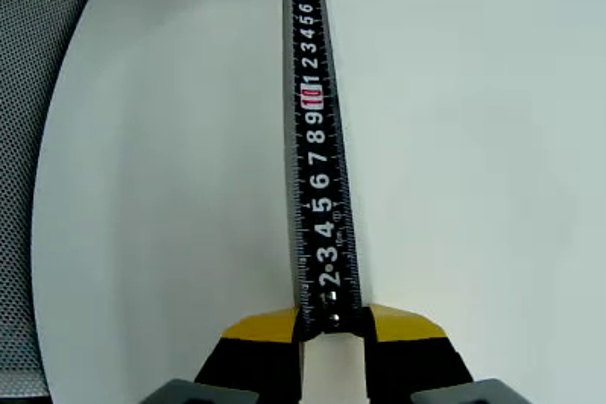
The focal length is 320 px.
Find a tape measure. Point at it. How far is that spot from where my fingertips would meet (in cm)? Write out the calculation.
Where the fingertips would meet: at (334, 305), depth ≈ 12.5 cm
Tape measure: at (324, 243), depth ≈ 12.2 cm
Ahead = object depth − fingertip depth = 12.2 − 12.5 = -0.3 cm
Right of the fingertips ≈ -0.4 cm
Down from the fingertips ≈ -2.9 cm
Total distance = √(ahead² + right² + down²) = √((-0.3)² + (-0.4)² + (-2.9)²) = 2.9 cm
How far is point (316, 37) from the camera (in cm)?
15.4
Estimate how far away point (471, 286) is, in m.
0.13
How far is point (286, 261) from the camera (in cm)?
13.3
